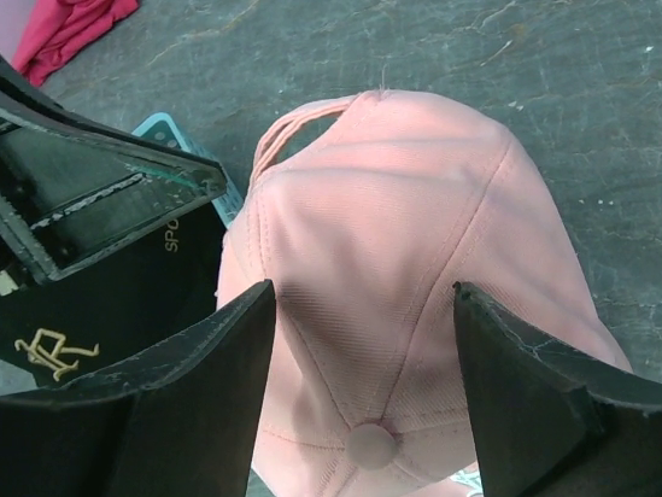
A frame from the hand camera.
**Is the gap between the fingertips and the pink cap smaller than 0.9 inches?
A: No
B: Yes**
A

